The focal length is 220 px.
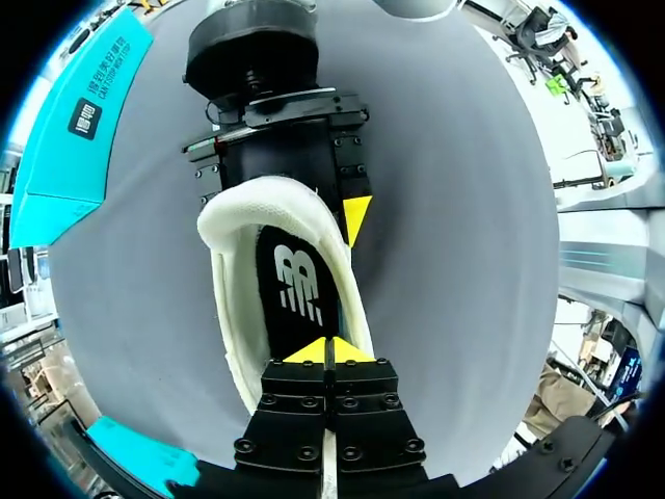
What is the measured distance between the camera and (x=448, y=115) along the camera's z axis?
18.5 cm

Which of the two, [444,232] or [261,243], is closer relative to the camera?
[261,243]

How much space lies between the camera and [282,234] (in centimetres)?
14.5

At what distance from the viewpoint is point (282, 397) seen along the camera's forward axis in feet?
0.227

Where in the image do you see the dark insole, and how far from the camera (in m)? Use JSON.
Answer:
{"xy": [296, 292], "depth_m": 0.152}

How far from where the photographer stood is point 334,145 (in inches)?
5.34

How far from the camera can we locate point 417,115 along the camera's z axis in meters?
0.184

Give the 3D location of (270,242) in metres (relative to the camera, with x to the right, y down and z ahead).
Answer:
(-0.042, -0.008, 0.148)

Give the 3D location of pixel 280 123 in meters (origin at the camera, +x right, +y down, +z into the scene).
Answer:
(-0.032, -0.084, 0.120)

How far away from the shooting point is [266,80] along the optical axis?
0.096m

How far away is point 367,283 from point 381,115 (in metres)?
0.163

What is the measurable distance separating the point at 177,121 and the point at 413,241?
0.932ft

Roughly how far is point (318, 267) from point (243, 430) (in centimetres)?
23.6

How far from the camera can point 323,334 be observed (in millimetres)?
151

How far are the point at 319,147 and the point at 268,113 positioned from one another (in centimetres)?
7.0

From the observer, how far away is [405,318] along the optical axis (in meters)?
0.194

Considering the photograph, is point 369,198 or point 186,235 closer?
point 369,198

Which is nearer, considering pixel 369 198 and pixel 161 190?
pixel 369 198
